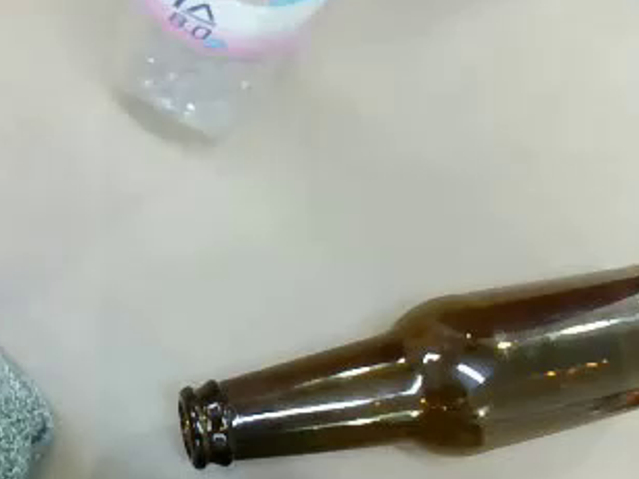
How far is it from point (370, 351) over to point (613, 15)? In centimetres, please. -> 23.9 centimetres
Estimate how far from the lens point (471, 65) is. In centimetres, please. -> 31.7 centimetres
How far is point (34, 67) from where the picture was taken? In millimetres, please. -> 258 millimetres
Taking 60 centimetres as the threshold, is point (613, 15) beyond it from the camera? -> no
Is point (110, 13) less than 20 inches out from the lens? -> yes
